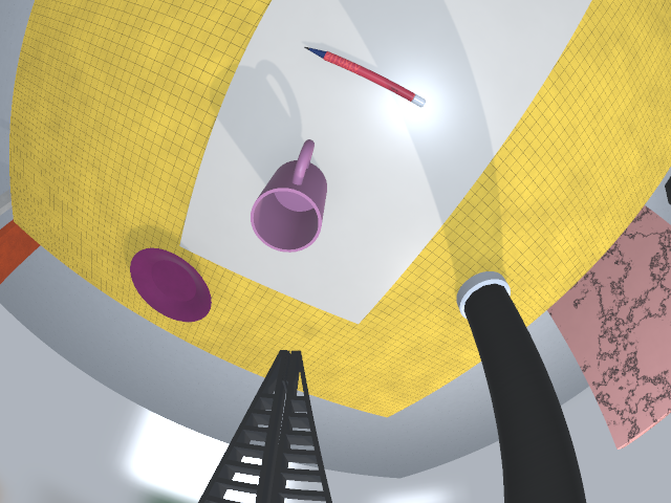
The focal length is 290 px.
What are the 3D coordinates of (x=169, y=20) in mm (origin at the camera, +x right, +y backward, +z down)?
(-193, -222, -269)

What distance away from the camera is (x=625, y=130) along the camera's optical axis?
0.832 feet

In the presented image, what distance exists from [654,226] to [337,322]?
133.6 cm

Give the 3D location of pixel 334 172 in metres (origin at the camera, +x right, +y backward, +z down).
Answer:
(-0.001, -0.329, -0.092)

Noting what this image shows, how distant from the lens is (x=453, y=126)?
29.0cm

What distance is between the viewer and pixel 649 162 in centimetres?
27.0

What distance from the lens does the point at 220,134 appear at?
30.4cm

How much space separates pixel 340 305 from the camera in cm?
44.5

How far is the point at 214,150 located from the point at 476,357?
1.966 feet

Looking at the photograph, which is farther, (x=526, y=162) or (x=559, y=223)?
(x=559, y=223)

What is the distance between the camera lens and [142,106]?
11.01 inches

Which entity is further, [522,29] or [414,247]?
[414,247]

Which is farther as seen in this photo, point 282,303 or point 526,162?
point 282,303

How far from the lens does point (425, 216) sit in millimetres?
356

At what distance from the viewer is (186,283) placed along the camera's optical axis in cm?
42.9

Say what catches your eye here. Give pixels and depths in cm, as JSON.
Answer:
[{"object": "pen", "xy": [369, 75], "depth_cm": 25.7}, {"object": "plate", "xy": [170, 285], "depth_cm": 43.4}, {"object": "mug", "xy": [288, 210], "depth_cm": 35.1}]

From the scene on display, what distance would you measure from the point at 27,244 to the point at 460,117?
7.301 ft

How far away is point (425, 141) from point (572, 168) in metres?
0.234
